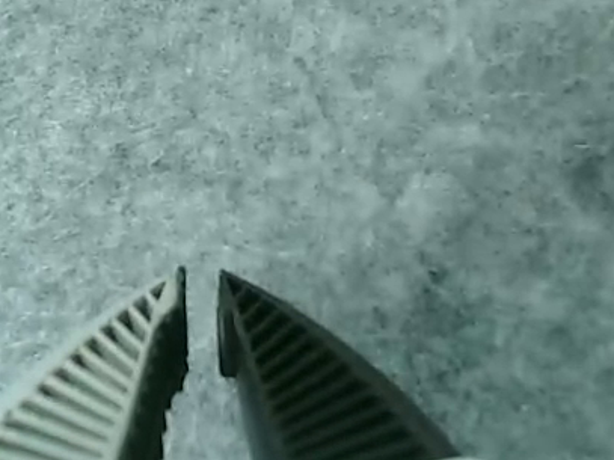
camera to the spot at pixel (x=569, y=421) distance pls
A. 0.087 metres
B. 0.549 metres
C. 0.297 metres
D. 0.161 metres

D.

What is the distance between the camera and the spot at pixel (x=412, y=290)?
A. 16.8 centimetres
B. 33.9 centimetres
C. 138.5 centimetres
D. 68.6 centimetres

A.

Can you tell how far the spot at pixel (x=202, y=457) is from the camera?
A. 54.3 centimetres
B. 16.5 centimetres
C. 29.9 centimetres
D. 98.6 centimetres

B.

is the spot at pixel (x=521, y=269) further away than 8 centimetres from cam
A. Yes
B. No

A.

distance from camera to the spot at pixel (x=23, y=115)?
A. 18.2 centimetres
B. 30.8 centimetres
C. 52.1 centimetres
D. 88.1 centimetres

A.

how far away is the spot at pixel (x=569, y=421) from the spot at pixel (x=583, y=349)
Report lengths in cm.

1.7 centimetres

